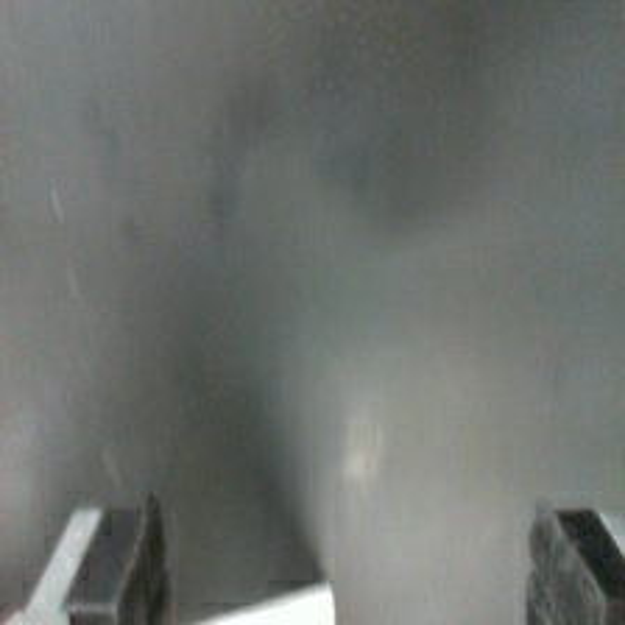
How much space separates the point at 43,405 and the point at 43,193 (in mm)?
33

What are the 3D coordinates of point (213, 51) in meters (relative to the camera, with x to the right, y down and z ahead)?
(-0.026, -0.036, 0.110)

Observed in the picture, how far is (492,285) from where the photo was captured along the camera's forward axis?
0.127 meters

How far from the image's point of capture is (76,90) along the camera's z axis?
0.109 m

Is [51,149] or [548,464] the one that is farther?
[548,464]

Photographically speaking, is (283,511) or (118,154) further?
(283,511)

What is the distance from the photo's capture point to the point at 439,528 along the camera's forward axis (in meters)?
0.139

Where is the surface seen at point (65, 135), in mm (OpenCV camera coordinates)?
(-63, -24, 110)

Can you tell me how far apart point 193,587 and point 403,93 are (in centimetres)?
10.2

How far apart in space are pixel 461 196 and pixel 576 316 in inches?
1.68

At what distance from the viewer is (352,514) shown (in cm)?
13.6

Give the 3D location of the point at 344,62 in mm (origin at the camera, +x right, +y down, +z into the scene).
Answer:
(7, -35, 113)

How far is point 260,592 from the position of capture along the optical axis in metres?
0.138

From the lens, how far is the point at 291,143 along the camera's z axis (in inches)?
4.52

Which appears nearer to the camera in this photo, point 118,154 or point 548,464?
point 118,154

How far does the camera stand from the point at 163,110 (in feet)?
0.368

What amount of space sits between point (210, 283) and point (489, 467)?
0.295ft

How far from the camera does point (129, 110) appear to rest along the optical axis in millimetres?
111

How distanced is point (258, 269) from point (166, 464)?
4.3cm

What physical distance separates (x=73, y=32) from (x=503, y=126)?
0.360 ft

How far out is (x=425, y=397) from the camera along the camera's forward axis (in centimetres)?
13.1
